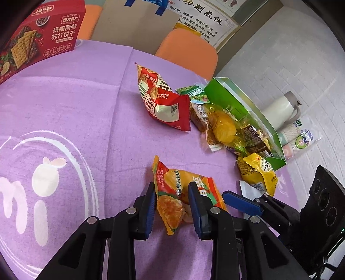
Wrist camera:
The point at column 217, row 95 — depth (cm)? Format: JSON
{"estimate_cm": 26.7}
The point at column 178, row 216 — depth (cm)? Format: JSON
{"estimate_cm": 9.9}
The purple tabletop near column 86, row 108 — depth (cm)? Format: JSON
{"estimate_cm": 13.4}
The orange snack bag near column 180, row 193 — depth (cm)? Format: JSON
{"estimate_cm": 11.5}
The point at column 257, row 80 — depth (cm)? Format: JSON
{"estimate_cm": 66.6}
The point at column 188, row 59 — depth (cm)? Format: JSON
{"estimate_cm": 58.9}
